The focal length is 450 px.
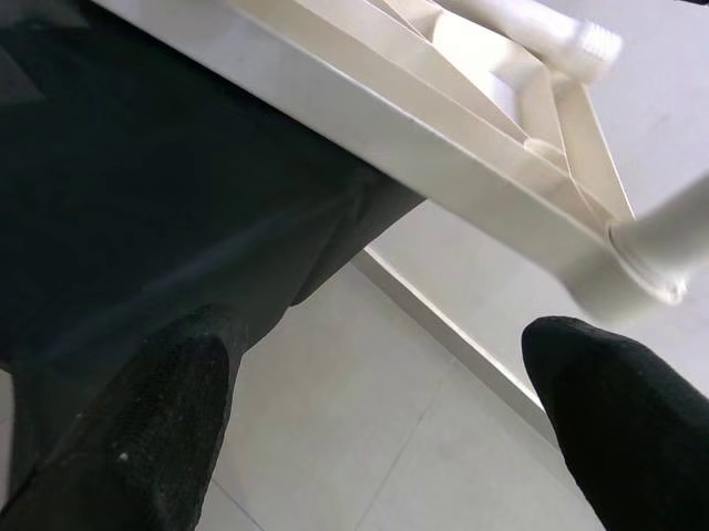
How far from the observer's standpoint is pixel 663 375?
2.70 inches

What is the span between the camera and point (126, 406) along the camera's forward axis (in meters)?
0.06

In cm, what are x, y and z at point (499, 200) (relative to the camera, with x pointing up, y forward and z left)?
(3.0, 21.5, -6.7)

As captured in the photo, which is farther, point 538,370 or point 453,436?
point 453,436

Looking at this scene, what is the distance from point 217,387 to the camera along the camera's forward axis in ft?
0.27

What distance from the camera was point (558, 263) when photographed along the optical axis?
22.3cm

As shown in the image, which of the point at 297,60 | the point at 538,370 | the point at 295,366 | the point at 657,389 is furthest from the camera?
the point at 295,366

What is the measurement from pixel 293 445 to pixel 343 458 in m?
0.10

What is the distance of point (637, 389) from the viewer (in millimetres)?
68

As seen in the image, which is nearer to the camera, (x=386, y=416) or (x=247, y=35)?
(x=247, y=35)

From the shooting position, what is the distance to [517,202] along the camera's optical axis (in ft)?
0.70

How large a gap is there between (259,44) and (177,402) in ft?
0.60

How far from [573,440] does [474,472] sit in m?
0.94

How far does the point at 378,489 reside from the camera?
32.69 inches

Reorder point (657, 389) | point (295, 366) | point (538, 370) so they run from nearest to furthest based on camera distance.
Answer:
point (657, 389) → point (538, 370) → point (295, 366)

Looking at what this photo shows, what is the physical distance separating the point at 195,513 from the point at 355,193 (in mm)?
171

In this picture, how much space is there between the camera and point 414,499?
2.765ft

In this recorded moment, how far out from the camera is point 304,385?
0.87m

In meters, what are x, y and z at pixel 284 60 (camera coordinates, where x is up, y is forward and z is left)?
(0.092, 0.203, 0.033)

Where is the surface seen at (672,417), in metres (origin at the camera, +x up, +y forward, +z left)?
(-0.021, 0.062, -0.044)

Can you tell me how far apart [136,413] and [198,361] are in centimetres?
1.4

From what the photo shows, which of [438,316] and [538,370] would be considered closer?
[538,370]

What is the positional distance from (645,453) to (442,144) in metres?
0.16
